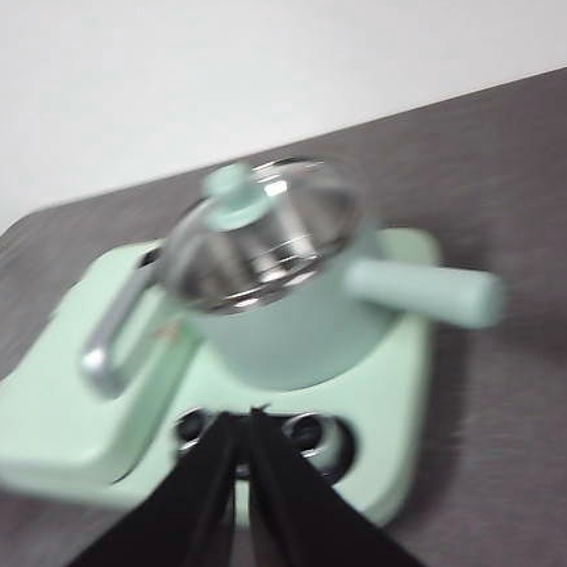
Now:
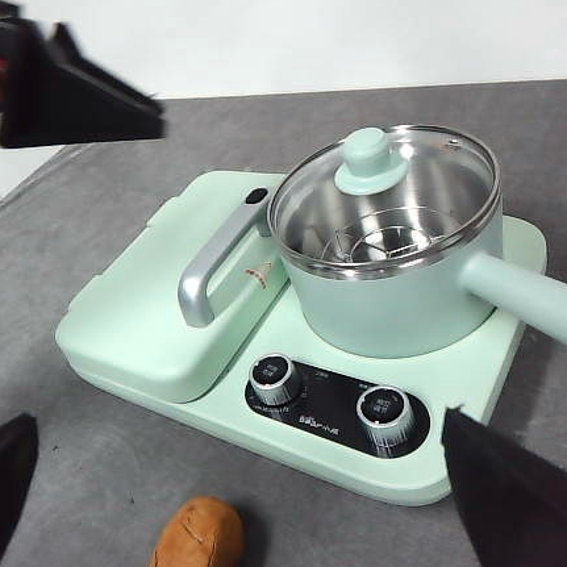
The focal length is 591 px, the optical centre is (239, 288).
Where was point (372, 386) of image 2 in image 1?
[296, 416]
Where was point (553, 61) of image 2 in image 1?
[411, 91]
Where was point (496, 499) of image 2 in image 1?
on the gripper
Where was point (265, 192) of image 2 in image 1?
[155, 253]
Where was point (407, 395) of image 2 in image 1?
[332, 416]
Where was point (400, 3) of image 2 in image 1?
[264, 68]
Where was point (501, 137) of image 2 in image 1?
[381, 166]
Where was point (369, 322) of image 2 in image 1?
[277, 352]
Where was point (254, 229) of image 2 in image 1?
[154, 291]
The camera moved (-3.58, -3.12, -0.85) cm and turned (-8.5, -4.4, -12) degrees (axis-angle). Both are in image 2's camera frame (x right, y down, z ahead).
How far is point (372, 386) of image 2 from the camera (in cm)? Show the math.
In image 1: (296, 416)
Lens distortion: small
Corrected for the turn = (296, 416) rotated by (8.5, 4.4, 12) degrees = (322, 341)
Shift in x = 322 - 372 = -50 px
Pixels from centre = 322 - 239 = 83 px
Depth = (focal length * move right - pixels from centre * move ahead) / shift = (591 * (-3.58) - 83 * (-0.85)) / (-50) = (-2115.78 - (-70.55)) / (-50) = -2045.23 / (-50) = 40.9 cm
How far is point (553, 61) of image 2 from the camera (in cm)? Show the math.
In image 1: (411, 91)
Lens distortion: small
Corrected for the turn = (411, 91) rotated by (8.5, 4.4, 12) degrees = (524, 31)
Shift in y = 31 - 61 = -30 px
Pixels from centre = 31 - 288 = -257 px
Depth = (focal length * move down - pixels from centre * move ahead) / shift = (591 * (-3.12) - (-257) * (-0.85)) / (-30) = (-1843.92 - 218.45) / (-30) = -2062.37 / (-30) = 68.7 cm
